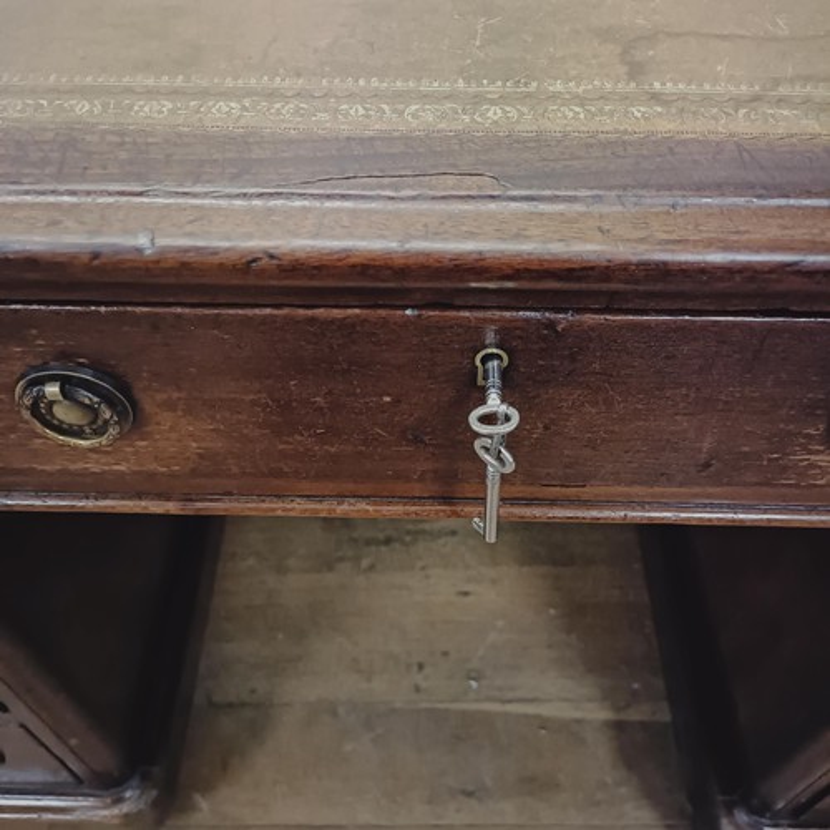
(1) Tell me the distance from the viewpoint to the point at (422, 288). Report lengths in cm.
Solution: It's roughly 61 centimetres from the lens.
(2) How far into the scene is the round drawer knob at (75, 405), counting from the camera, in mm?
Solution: The depth is 656 millimetres.
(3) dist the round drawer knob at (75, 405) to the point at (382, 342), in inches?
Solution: Around 5 inches.
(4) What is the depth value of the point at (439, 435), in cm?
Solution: It's 68 centimetres away.
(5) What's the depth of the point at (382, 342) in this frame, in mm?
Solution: Approximately 640 millimetres.
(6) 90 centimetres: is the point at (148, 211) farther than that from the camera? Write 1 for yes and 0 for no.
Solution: 0
